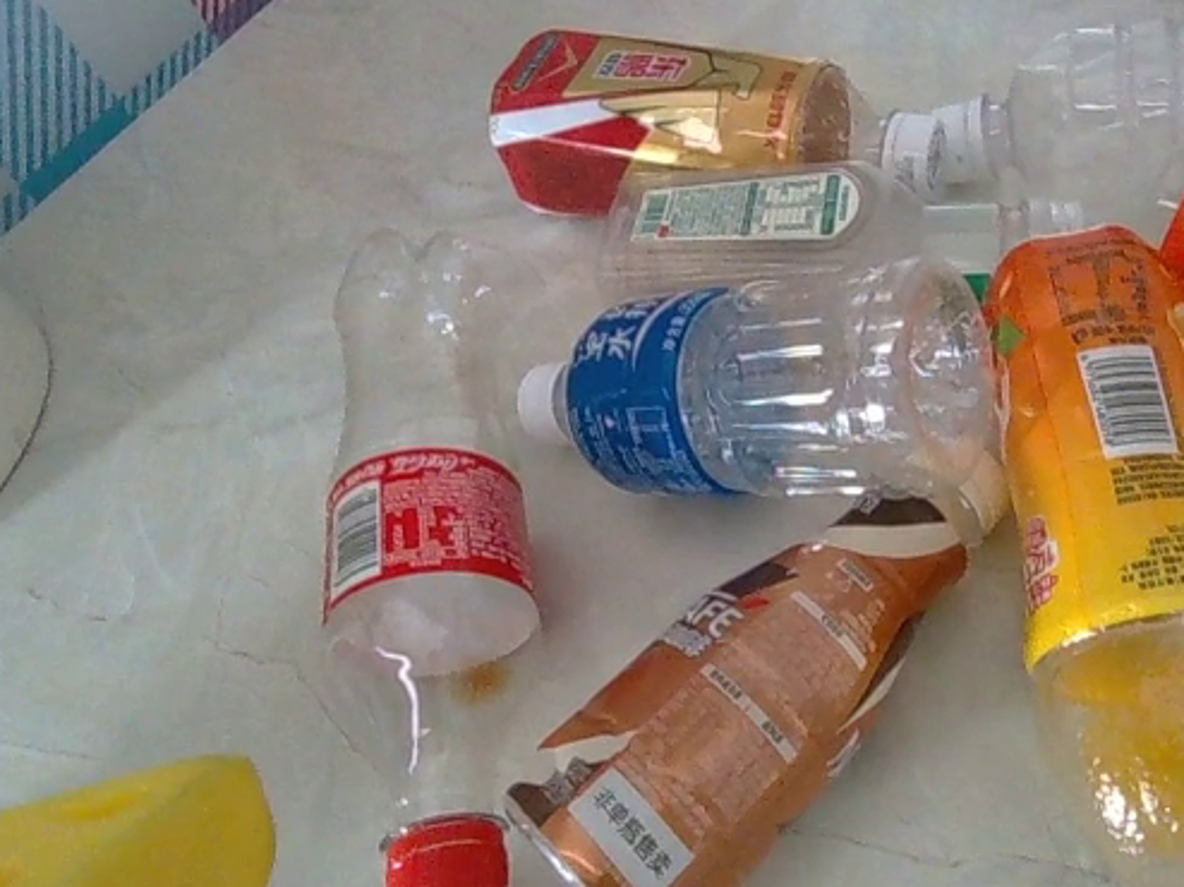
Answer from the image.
A string stretched from the yellow-orange bottle @ 1166,631 to the blue-labelled bottle @ 844,382 would measure 9.5 cm.
The range from the camera to the blue-labelled bottle @ 844,382 is 24.4 cm.
The yellow-orange bottle @ 1166,631 is at a depth of 20.9 cm.
To grasp the blue-labelled bottle @ 844,382, the gripper must open about 6.1 cm.
